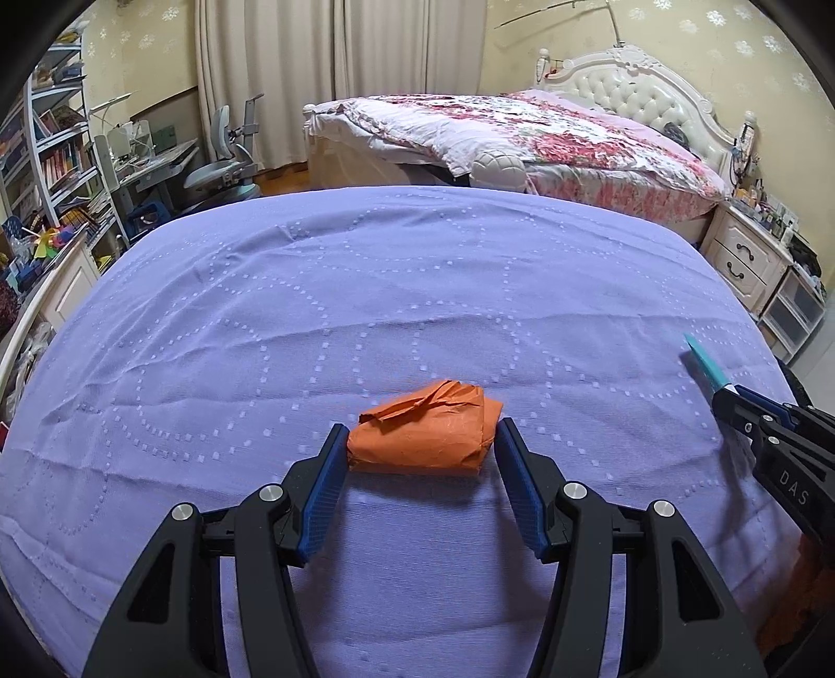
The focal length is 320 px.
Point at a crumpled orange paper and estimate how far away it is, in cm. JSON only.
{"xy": [426, 436], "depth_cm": 10.9}
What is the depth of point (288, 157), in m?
2.187
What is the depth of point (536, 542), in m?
0.066
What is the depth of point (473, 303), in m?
0.196
